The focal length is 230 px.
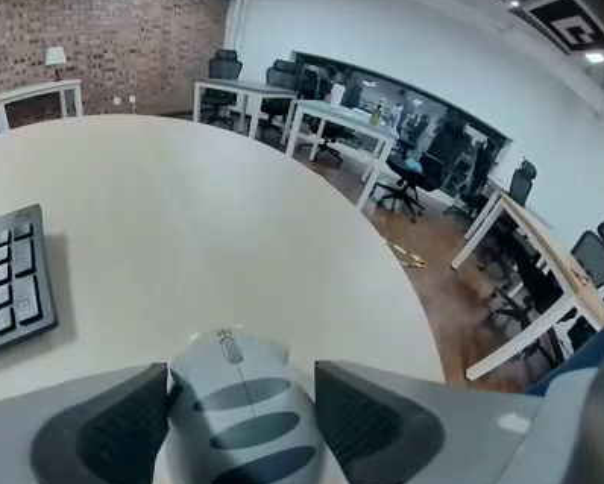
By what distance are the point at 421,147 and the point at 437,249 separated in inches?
75.79

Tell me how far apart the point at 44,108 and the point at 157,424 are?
3.193 meters

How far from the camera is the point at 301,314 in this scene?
0.548 feet

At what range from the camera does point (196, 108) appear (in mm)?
2033

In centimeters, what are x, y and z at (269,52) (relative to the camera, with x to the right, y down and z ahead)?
(-34.5, -311.1, 312.3)

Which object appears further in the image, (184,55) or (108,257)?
(184,55)

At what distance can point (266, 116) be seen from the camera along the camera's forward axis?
3723 millimetres

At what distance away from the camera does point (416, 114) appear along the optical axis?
307.0 centimetres

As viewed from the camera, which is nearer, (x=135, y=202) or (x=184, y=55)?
(x=135, y=202)

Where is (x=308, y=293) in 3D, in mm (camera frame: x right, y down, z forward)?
(6, 42, 186)

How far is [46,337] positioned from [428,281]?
1.986m

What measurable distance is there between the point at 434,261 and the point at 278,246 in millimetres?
2112

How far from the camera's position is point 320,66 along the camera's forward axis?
3.157 meters

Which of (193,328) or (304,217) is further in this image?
(304,217)

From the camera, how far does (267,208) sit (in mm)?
267

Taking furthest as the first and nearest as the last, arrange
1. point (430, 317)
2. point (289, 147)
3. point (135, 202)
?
point (289, 147)
point (430, 317)
point (135, 202)

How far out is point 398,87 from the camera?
2.951m

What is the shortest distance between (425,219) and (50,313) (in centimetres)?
302.1

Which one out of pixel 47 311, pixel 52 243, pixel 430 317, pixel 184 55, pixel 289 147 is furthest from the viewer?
pixel 184 55

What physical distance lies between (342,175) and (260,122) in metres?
1.881

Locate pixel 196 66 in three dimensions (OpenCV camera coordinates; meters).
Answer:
(-1.527, -2.938, 2.911)

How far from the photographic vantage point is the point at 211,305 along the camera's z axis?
144mm

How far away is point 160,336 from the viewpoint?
11.2cm
